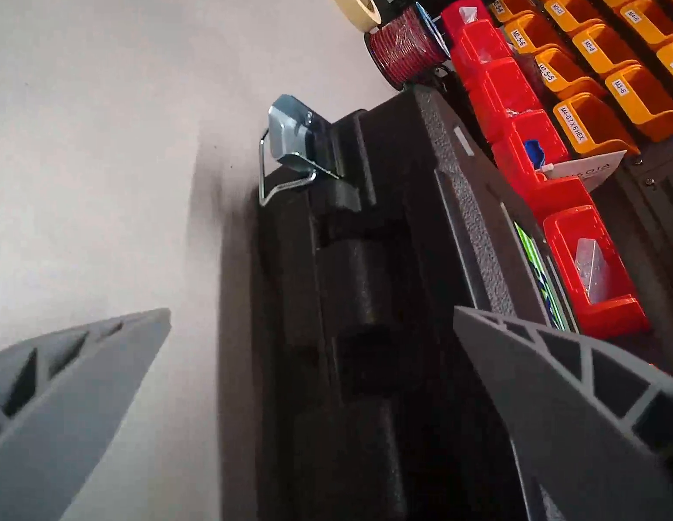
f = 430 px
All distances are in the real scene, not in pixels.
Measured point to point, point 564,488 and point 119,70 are 22.5 cm apart.
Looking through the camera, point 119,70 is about 18.4 cm away.
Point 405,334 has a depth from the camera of 14.2 cm.
